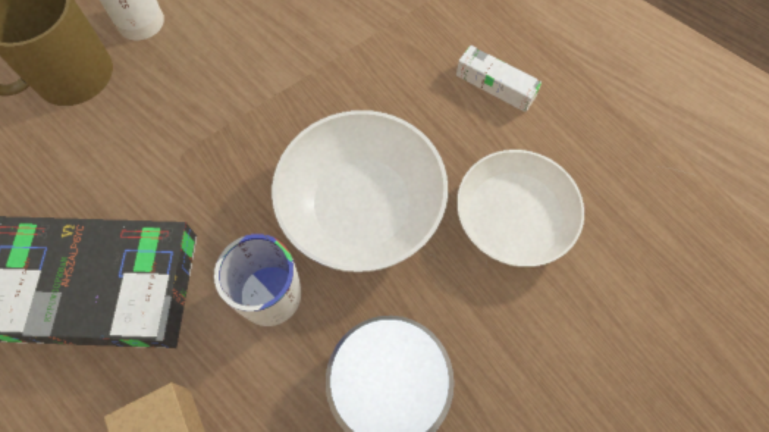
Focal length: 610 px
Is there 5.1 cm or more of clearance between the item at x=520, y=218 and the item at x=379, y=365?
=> yes
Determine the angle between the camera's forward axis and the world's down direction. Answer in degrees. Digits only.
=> 22
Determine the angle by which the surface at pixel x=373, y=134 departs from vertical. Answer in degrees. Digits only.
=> 42
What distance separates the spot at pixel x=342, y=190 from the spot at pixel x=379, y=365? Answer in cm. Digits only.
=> 14.5
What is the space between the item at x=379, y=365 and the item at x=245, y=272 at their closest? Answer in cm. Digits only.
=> 4.3
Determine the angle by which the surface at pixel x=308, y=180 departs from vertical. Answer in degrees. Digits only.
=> 53
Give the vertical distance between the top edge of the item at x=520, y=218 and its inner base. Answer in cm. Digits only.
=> 1.9
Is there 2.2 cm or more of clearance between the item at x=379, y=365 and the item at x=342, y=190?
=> yes
